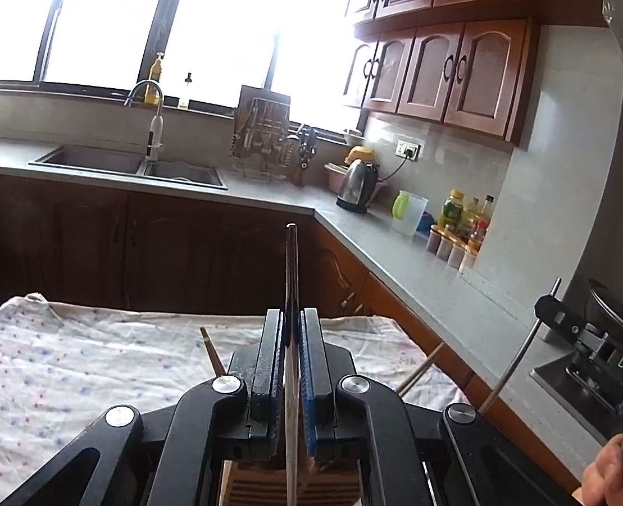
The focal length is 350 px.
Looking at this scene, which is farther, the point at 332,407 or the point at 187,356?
the point at 187,356

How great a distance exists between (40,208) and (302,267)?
107.2cm

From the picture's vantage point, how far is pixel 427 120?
1.204 metres

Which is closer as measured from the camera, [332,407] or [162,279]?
[332,407]

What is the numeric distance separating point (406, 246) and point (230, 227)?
2.174ft

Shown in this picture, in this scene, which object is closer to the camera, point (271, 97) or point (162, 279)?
point (162, 279)

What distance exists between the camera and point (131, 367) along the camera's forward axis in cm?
44.3

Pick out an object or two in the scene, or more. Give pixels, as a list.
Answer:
- metal rod (516, 359)

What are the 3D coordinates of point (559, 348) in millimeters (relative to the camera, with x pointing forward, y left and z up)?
(737, -675, -268)

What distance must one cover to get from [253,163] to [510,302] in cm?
131.1

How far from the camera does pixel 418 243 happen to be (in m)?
1.318

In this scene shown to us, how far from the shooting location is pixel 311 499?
0.944ft

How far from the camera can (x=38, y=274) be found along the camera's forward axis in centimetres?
106.8

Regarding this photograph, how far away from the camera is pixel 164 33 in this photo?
1461 millimetres

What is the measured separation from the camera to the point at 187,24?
149.6 centimetres

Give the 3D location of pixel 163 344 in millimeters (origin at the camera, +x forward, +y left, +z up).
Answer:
(507, 234, -150)

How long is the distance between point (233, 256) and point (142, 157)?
2.249 ft

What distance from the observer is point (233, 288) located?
4.677ft
